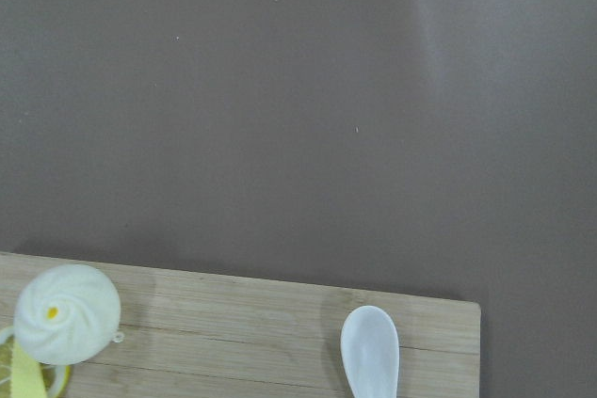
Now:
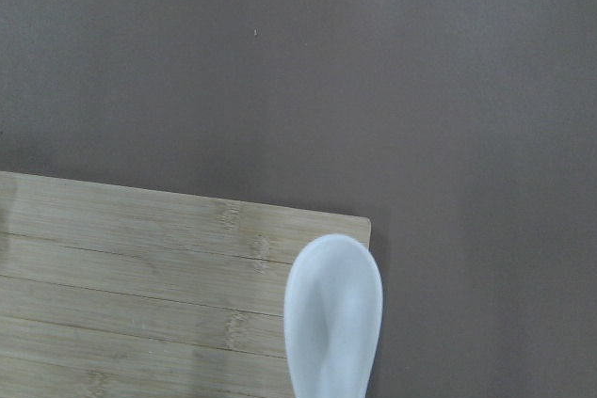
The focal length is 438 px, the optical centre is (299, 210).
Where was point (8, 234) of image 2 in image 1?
[151, 328]
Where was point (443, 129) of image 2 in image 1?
[529, 218]
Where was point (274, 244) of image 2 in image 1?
[398, 330]
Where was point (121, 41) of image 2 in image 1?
[235, 138]
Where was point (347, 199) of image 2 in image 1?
[453, 284]
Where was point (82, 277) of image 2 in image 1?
[224, 367]
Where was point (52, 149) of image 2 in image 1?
[177, 241]
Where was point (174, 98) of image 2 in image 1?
[289, 191]
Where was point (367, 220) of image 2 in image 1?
[477, 305]
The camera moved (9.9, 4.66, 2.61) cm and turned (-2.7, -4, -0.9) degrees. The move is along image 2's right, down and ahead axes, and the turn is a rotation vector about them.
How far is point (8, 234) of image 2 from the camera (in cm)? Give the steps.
Same point in image 1: (151, 328)
Lens distortion: small
With the camera's turn undone = (151, 328) rotated by (2.7, 4, 0.9) degrees = (184, 302)
Shift in x = 184 - 8 = 176 px
Pixels from centre = 184 - 299 = -115 px
Depth = (focal length * move right - pixels from centre * move ahead) / shift = (438 * 9.9 - (-115) * 2.61) / 176 = (4336.2 - (-300.15)) / 176 = 4636.35 / 176 = 26.3 cm
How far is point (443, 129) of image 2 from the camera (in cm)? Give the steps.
Same point in image 1: (529, 218)
Lens distortion: small
With the camera's turn undone = (529, 218) rotated by (2.7, 4, 0.9) degrees = (570, 201)
Shift in x = 570 - 443 = 127 px
Pixels from centre = 570 - 299 = 271 px
Depth = (focal length * move right - pixels from centre * move ahead) / shift = (438 * 9.9 - 271 * 2.61) / 127 = (4336.2 - 707.31) / 127 = 3628.89 / 127 = 28.6 cm
